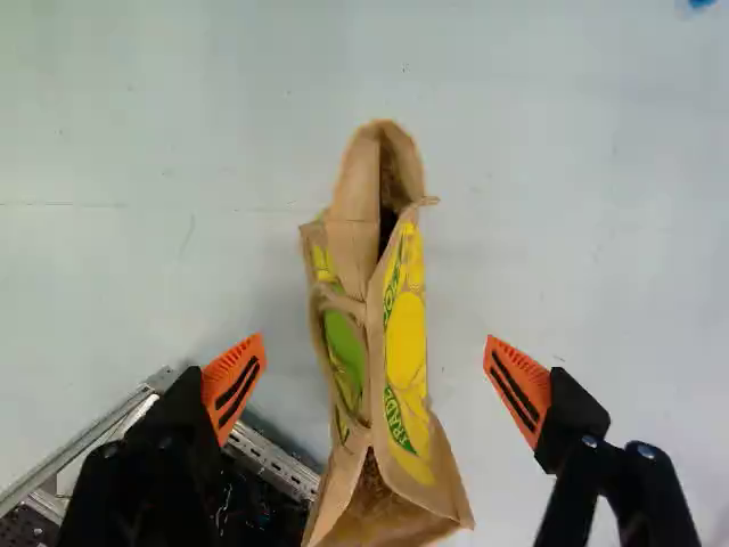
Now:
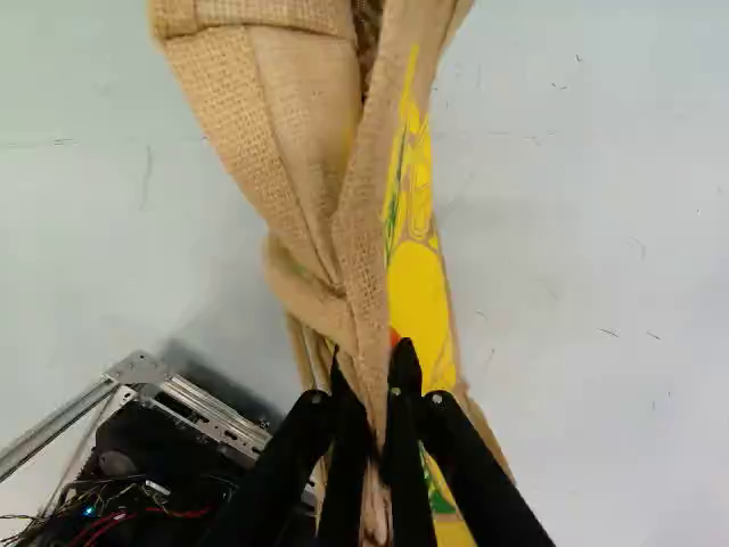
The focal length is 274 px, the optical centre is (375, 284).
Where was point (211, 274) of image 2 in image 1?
[228, 306]
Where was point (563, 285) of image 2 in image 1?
[489, 318]
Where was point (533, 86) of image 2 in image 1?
[459, 188]
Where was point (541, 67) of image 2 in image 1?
[464, 177]
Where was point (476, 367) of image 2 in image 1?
[430, 381]
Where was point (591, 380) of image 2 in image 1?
hidden
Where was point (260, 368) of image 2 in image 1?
[259, 383]
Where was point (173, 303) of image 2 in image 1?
[194, 329]
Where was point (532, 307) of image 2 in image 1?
[468, 334]
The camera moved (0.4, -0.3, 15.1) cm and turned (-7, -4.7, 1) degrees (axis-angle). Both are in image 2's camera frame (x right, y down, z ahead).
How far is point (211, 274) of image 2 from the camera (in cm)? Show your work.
Same point in image 1: (228, 306)
Lens distortion: small
With the camera's turn undone = (228, 306) rotated by (7, 4.7, -1) degrees = (256, 275)
Disparity in x = 256 − 211 = 45 px
Pixels from centre = 256 − 375 = -119 px
Depth = (focal length × move right − pixels from centre × move ahead) / disparity = (274 × 0.4 − (-119) × 15.1) / 45 = (109.6 − (-1796.9)) / 45 = 1906.5 / 45 = 42.4 cm
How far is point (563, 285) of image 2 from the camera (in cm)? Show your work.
Same point in image 1: (489, 318)
Lens distortion: small
With the camera's turn undone = (489, 318) rotated by (7, 4.7, -1) degrees = (516, 283)
Disparity in x = 516 − 563 = -47 px
Pixels from centre = 516 − 375 = 141 px
Depth = (focal length × move right − pixels from centre × move ahead) / disparity = (274 × 0.4 − 141 × 15.1) / (-47) = (109.6 − 2129.1) / (-47) = -2019.5 / (-47) = 43.0 cm
